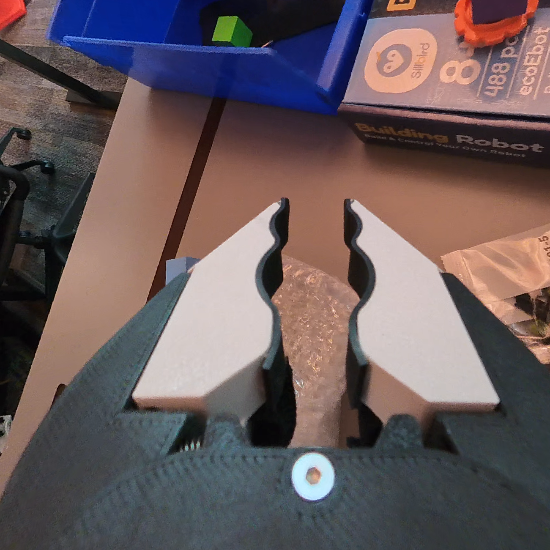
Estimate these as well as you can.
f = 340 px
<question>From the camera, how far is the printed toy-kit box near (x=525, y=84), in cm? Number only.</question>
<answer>15.4</answer>
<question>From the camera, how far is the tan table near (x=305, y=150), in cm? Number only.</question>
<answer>28.9</answer>
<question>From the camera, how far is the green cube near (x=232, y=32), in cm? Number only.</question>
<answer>30.3</answer>
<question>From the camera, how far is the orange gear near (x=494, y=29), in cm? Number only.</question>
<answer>15.3</answer>
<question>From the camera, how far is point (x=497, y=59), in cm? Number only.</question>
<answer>16.1</answer>
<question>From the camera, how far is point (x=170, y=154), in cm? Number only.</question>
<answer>38.2</answer>
